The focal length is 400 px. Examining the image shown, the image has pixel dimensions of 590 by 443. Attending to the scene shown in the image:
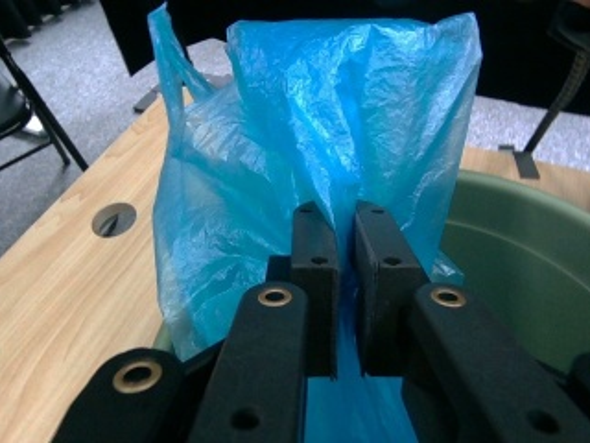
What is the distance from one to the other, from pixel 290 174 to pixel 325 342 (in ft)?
0.200

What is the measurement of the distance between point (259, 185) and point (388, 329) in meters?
0.073

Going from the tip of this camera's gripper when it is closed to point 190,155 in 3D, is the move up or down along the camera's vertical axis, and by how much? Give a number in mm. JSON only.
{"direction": "up", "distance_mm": 34}

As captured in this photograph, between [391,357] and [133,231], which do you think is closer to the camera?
[391,357]

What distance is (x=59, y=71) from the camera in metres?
1.820

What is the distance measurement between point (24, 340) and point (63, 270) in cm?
7.5

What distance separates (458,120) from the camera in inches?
5.64

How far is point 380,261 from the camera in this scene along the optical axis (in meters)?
0.079

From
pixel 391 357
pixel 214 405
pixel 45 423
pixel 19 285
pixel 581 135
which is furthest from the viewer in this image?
pixel 581 135

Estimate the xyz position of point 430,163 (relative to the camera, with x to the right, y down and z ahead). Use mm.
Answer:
(48, -20, 140)

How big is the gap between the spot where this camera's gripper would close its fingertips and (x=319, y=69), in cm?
6.2

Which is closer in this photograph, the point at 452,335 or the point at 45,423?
the point at 452,335

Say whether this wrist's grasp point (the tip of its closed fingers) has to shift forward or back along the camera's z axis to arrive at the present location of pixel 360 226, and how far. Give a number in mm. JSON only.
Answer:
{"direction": "back", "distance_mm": 19}

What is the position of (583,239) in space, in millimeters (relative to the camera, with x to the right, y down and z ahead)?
(138, 8, 188)

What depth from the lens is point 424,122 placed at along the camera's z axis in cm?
13.8

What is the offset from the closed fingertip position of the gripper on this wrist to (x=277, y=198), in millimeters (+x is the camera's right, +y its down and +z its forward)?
(-17, -15, 18)

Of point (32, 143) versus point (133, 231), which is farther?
point (32, 143)

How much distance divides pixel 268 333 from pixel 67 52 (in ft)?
7.544

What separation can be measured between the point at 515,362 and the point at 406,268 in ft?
0.086

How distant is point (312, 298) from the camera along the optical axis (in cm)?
8.0

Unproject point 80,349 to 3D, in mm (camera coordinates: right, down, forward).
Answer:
(-193, 115, 360)

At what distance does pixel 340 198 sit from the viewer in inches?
4.34

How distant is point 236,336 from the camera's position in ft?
0.202

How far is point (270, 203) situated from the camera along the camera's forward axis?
5.24 inches

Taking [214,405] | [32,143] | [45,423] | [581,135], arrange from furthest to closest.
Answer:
[32,143] > [581,135] > [45,423] > [214,405]

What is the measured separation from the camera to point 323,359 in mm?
81

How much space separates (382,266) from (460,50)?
106 millimetres
